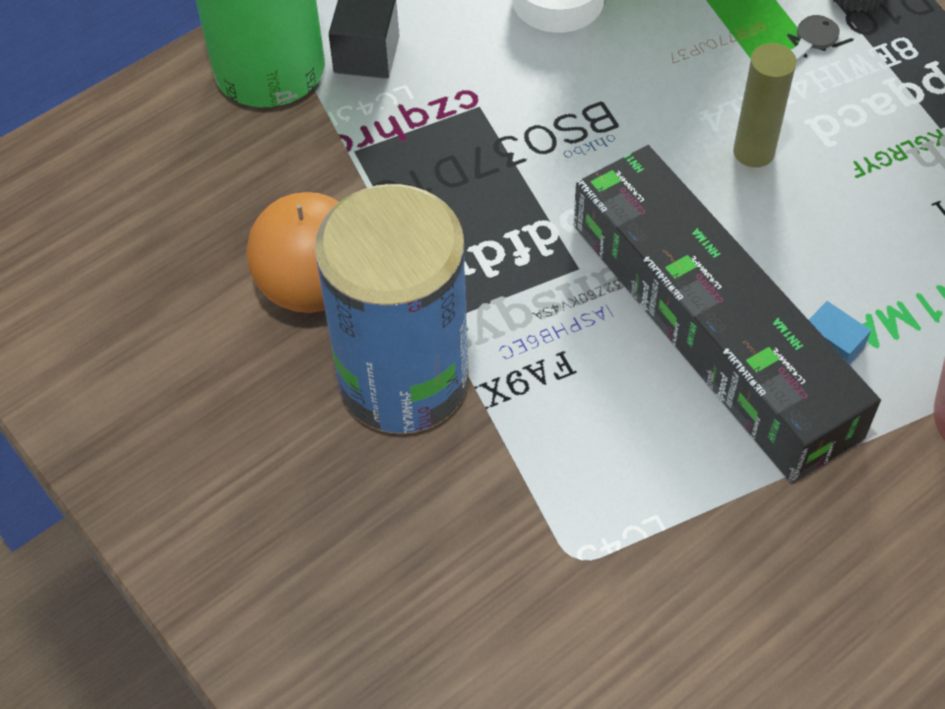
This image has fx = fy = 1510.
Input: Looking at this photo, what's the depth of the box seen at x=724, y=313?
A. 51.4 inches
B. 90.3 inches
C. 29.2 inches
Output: C
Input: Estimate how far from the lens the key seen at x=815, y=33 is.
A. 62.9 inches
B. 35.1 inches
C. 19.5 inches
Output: B
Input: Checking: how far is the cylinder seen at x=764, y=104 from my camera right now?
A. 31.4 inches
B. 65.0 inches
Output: A
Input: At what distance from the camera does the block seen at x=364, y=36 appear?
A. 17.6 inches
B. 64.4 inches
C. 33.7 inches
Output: C
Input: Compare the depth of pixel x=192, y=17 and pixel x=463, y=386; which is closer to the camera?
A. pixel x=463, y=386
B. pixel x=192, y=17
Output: A
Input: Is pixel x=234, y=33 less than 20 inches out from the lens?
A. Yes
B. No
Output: B
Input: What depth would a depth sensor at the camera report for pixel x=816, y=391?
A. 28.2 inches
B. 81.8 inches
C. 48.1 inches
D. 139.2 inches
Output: A
